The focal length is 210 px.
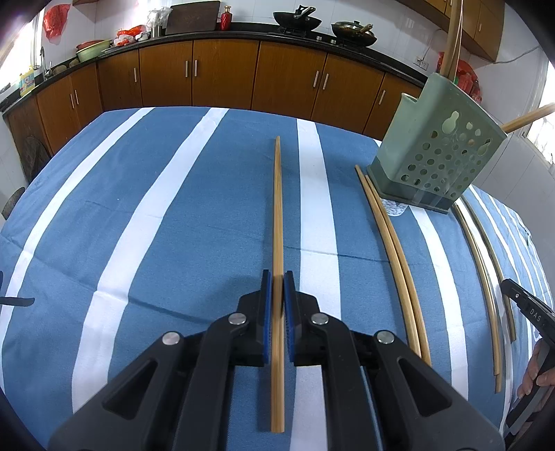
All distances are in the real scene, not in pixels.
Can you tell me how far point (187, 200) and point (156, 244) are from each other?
0.05 meters

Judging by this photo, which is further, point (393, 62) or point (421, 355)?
point (393, 62)

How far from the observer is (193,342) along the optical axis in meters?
0.07

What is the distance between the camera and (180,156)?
194 millimetres

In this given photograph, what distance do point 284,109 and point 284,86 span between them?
15.3 cm

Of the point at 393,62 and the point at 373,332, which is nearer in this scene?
the point at 373,332

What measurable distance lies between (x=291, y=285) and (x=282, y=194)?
95mm

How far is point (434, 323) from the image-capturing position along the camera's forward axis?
12.2 cm

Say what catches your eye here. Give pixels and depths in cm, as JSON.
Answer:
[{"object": "bamboo chopstick", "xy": [278, 208], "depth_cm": 16.4}, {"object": "green perforated utensil holder", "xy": [437, 153], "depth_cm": 15.5}]

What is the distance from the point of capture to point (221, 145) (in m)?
0.21

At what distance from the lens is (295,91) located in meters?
1.07

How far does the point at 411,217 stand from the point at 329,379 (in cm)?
20.2

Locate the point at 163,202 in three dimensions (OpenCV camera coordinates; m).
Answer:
(-0.091, -0.019, 0.153)

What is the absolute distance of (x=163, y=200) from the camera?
0.15 meters

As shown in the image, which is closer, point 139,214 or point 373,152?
point 139,214

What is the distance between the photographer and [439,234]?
7.42 inches

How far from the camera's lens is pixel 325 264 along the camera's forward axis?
0.472 feet

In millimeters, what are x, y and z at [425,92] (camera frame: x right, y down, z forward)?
(126, -114, 122)
